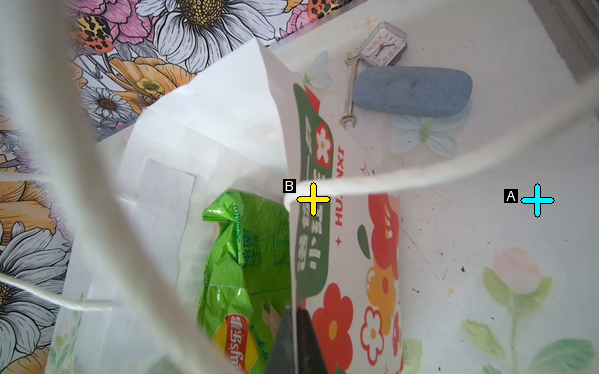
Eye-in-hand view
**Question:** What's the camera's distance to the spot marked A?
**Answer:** Close to 263 millimeters.

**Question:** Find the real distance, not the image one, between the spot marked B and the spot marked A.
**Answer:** Around 311 millimeters.

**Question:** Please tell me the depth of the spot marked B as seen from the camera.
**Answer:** That's 107 millimeters.

